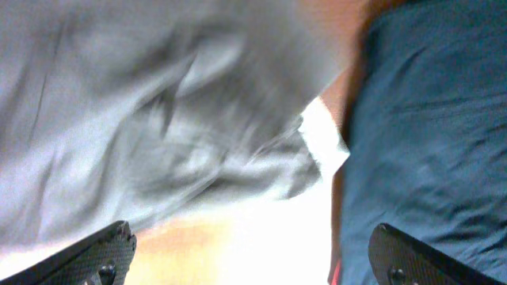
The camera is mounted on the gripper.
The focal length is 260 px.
> If a pan meant to centre the navy garment seen at [426, 162] went the wrong way, which edge of the view would the navy garment seen at [426, 162] drift toward, left or right?
Options: right | left
right
> To drag the grey cloth seen at [157, 89] toward the centre of the photo, which way should it be pulled, right or left?
Options: right | left
right
